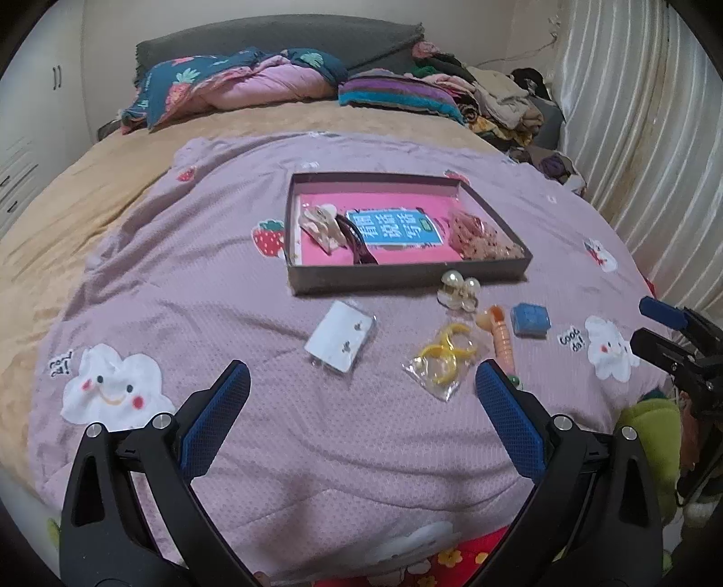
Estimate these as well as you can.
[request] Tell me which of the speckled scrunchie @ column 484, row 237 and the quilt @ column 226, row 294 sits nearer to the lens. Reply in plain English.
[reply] The closer one is the quilt.
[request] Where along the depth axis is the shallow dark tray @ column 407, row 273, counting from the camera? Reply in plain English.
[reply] The shallow dark tray @ column 407, row 273 sits about 28.2 centimeters away.
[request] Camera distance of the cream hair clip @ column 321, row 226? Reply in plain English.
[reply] Maybe 31.8 centimeters.
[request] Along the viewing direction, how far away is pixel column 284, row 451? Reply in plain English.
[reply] Estimated at 17.2 centimeters.
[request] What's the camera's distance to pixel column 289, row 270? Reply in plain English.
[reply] Close to 25.7 centimeters.
